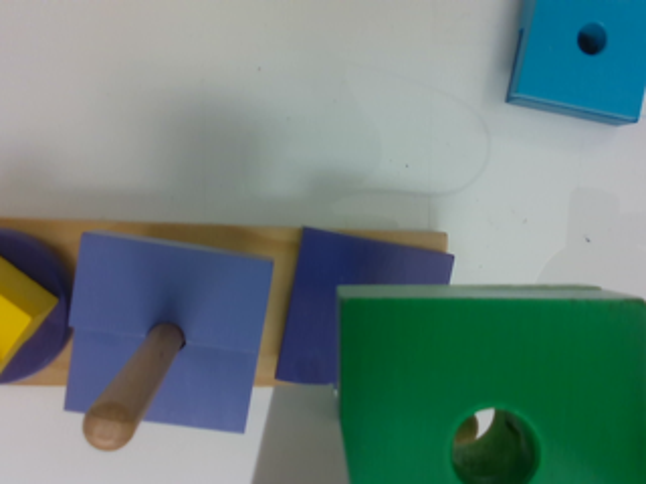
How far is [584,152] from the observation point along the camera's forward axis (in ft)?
1.161

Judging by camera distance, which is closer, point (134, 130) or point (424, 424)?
point (424, 424)

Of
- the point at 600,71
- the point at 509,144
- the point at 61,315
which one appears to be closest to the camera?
the point at 61,315

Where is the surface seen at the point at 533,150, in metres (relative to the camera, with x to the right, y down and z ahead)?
(0.118, -0.051, 0.351)

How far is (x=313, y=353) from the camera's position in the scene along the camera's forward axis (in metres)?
0.310

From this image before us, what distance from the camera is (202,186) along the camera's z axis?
0.338 meters

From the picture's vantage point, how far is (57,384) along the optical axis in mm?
322

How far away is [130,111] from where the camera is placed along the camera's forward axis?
0.332m

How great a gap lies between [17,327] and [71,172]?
3.78 inches

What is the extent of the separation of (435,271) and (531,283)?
7.9 centimetres

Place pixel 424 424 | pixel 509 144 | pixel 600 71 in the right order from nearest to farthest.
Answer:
pixel 424 424
pixel 600 71
pixel 509 144

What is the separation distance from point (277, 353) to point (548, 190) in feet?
0.583

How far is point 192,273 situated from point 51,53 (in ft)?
0.526

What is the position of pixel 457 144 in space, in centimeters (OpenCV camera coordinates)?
(7.5, -5.4, 34.7)

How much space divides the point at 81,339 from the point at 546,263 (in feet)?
0.819

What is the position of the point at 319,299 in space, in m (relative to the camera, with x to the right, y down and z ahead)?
(-0.002, 0.029, 0.307)

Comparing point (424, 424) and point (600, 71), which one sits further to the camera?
point (600, 71)

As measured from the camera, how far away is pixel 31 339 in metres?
0.298

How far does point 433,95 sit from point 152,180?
161 millimetres

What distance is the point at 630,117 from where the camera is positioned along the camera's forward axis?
33.1 cm

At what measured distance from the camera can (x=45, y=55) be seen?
326mm

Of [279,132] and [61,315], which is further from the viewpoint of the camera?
[279,132]

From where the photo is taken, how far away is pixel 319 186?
1.125 ft
